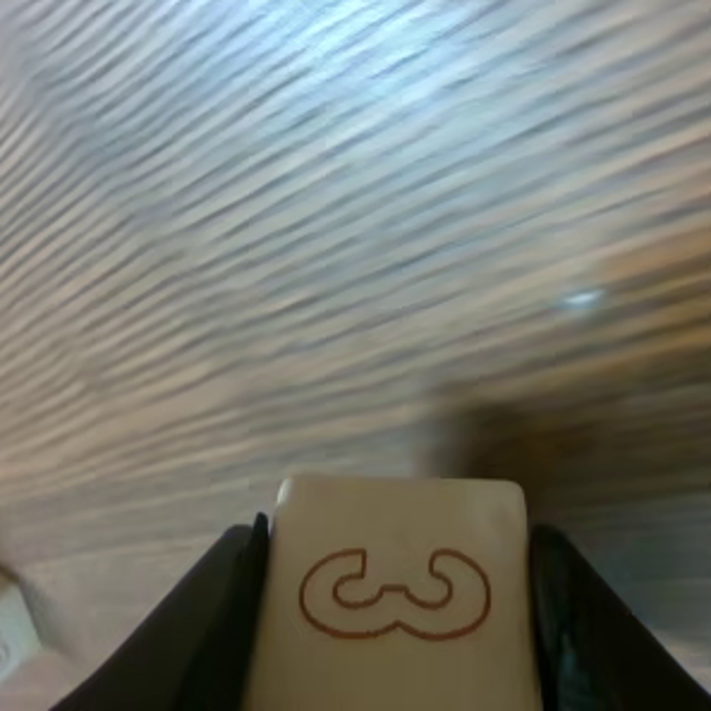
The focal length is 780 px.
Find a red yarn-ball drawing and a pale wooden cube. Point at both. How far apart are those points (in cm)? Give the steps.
Red yarn-ball drawing: at (324, 582), depth ≈ 8.2 cm
Pale wooden cube: at (393, 618), depth ≈ 7.9 cm
Offset across the image ≈ 0.8 cm
Depth offset = 8.2 - 7.9 = 0.3 cm
Straight-line distance = sqrt(offset across the image^2 + depth offset^2) = sqrt(0.8^2 + 0.3^2) = 0.9 cm
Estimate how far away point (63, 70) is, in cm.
11.8
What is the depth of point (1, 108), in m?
0.13
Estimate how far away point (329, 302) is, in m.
0.11
